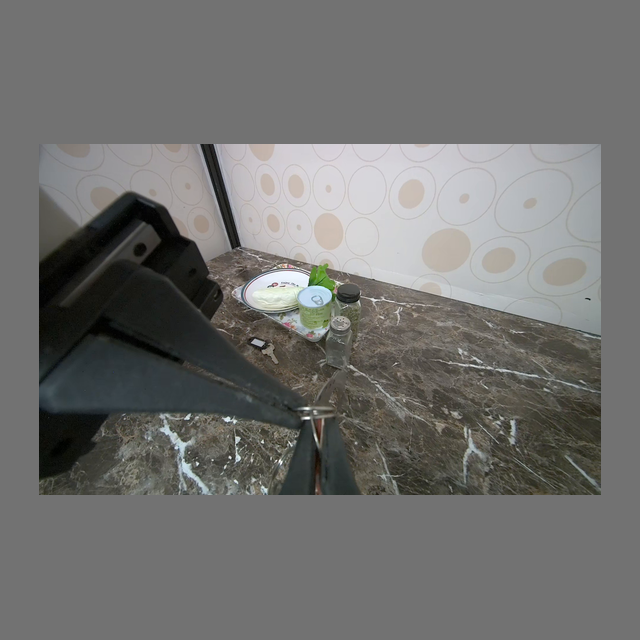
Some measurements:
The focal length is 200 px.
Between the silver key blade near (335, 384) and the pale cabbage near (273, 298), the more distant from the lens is the pale cabbage.
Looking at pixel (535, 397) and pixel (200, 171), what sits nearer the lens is pixel (535, 397).
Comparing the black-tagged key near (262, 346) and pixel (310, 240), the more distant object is pixel (310, 240).
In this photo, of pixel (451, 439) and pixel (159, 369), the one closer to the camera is pixel (159, 369).
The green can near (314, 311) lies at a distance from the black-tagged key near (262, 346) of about 126 millimetres.
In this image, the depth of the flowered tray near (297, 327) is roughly 440 millimetres.
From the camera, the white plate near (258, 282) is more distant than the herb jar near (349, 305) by 206 millimetres.
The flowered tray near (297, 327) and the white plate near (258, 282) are 208 millimetres apart.
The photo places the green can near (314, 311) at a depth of 400 millimetres.
